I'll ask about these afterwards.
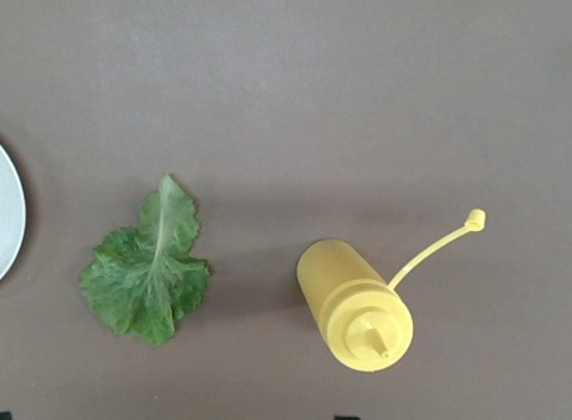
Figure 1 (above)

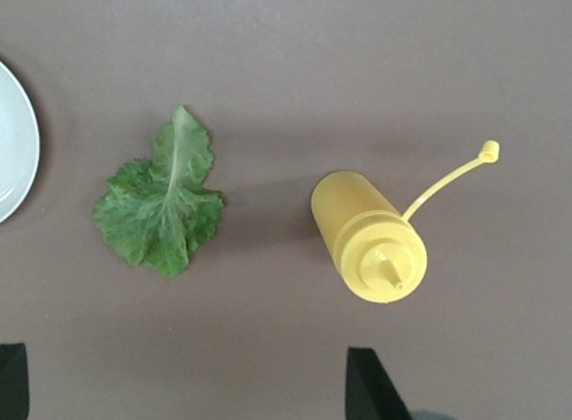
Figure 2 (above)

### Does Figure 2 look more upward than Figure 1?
No

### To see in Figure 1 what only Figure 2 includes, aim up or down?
Down

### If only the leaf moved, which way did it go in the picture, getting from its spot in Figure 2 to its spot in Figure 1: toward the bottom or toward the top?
Toward the bottom

